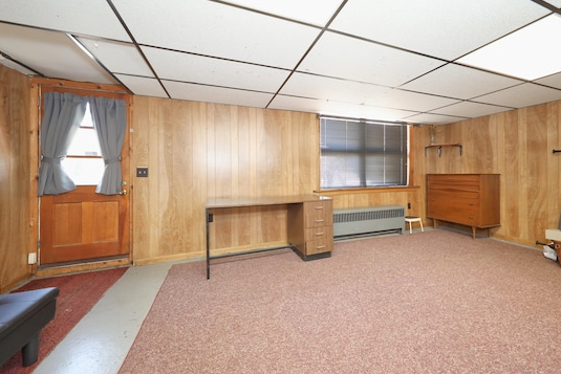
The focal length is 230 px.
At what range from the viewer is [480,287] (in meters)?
2.17

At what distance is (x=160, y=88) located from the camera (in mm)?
2805

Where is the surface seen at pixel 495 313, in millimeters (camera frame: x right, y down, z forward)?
(1759, 1020, 1768)

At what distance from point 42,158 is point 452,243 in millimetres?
5625

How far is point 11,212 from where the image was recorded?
2.60 metres

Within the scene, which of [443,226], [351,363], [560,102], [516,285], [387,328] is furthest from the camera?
[443,226]

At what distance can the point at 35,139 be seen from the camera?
110 inches

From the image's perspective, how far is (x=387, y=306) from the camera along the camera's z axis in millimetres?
1974

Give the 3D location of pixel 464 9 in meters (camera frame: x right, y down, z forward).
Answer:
(1.14, -1.10, 1.23)

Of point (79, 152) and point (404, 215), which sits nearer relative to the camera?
point (79, 152)

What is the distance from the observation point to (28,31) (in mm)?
1830

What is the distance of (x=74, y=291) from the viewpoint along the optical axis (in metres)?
2.55

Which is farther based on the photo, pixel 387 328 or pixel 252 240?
pixel 252 240

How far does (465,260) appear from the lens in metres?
2.84

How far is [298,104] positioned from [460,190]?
3.20 metres

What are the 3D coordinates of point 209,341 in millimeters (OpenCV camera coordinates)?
(-478, 1063, 1727)

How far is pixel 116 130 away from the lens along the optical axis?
118 inches

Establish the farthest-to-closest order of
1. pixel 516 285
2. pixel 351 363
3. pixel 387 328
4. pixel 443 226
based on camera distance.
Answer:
1. pixel 443 226
2. pixel 516 285
3. pixel 387 328
4. pixel 351 363

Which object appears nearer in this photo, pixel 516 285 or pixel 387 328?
pixel 387 328

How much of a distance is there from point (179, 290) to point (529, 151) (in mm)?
5082

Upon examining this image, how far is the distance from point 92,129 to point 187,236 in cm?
176

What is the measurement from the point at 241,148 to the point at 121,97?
161 centimetres

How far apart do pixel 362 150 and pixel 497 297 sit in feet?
9.08
